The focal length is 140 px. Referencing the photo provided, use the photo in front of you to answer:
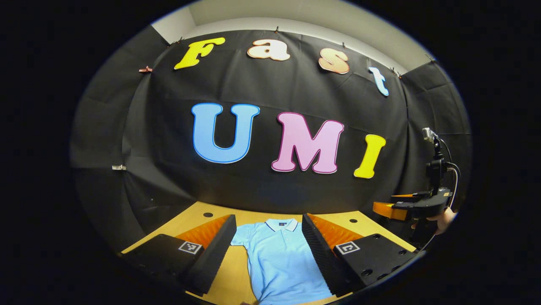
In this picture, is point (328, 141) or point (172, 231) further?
point (328, 141)

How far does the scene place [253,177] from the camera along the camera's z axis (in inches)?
24.87

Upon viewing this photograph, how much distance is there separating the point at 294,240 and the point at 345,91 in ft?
2.856

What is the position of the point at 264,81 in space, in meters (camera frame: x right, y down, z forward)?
(-0.027, -0.411, 0.578)

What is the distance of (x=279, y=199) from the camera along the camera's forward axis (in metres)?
0.663

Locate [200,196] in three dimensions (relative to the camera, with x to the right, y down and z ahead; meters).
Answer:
(-0.403, 0.278, 0.671)

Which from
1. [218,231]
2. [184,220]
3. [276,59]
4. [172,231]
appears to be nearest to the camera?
[218,231]

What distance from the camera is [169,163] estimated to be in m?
0.588

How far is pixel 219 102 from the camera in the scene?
0.577 meters

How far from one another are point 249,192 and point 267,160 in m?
0.207

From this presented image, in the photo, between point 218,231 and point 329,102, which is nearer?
point 218,231

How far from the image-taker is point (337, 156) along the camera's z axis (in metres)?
0.615

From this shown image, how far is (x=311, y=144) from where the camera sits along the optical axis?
1.994ft

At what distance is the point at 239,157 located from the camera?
60.6cm

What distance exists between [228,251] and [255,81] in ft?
2.786

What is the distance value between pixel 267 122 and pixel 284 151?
170mm

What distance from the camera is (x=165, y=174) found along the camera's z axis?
1.912 feet

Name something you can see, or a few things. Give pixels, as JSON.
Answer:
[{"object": "pale wooden table", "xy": [230, 278]}, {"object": "light blue polo shirt", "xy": [281, 258]}]
